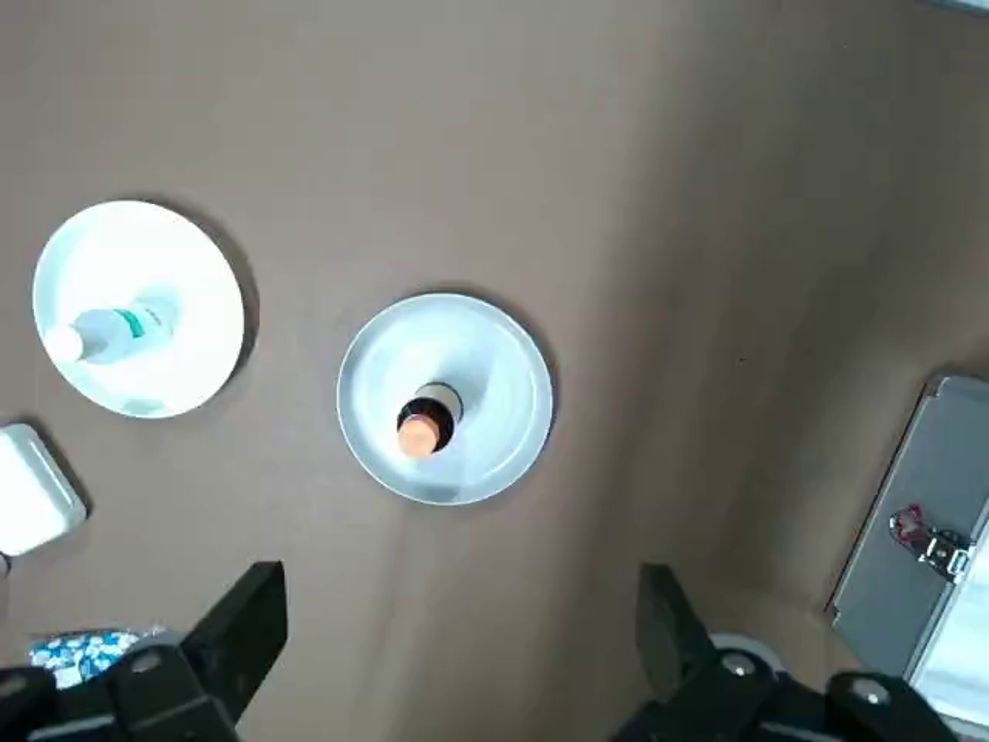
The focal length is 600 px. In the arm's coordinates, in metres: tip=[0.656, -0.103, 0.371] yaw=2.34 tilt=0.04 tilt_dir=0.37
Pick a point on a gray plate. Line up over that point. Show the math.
Gray plate: at (498, 342)
Spot straight below the gripper: (501, 368)
Gap right in the picture ~ -0.002 m
Gap up in the picture ~ 0.022 m
Picture right, in the arm's axes = (cos(yaw), sin(yaw)) = (cos(2.34), sin(2.34)) = (-0.696, 0.718)
Picture up, in the arm's axes = (-sin(yaw), cos(yaw)) = (-0.718, -0.696)
Move = gap right * picture right + gap up * picture up = -0.002 * (-0.696, 0.718) + 0.022 * (-0.718, -0.696) = (-0.014, -0.017) m
Target = tip + move = (0.656, -0.103) + (-0.014, -0.017) = (0.642, -0.120) m
Distance to move = sqrt((-0.014)**2 + (-0.017)**2) = 0.022 m
Lined up before the move (within 0.02 m)? 0.022 >= 0.02, so no
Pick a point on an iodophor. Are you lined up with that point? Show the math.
Iodophor: at (431, 419)
Spot straight below the gripper: (501, 368)
Gap right in the picture ~ -0.048 m
Gap up in the picture ~ -0.026 m
Picture right, in the arm's axes = (cos(yaw), sin(yaw)) = (cos(2.34), sin(2.34)) = (-0.696, 0.718)
Picture up, in the arm's axes = (-sin(yaw), cos(yaw)) = (-0.718, -0.696)
Move = gap right * picture right + gap up * picture up = -0.048 * (-0.696, 0.718) + (-0.026) * (-0.718, -0.696) = (0.052, -0.016) m
Target = tip + move = (0.656, -0.103) + (0.052, -0.016) = (0.708, -0.119) m
Distance to move = sqrt(0.052**2 + (-0.016)**2) = 0.054 m
Lined up (within 0.02 m)? 0.054 >= 0.02, so no
